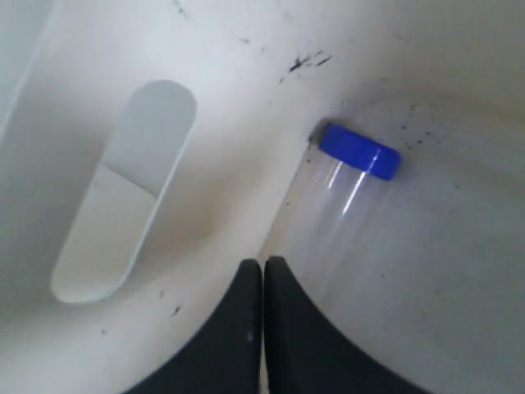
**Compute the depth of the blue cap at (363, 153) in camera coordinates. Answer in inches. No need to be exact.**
7

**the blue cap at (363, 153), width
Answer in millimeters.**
13

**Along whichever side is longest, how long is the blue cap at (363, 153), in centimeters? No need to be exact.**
3

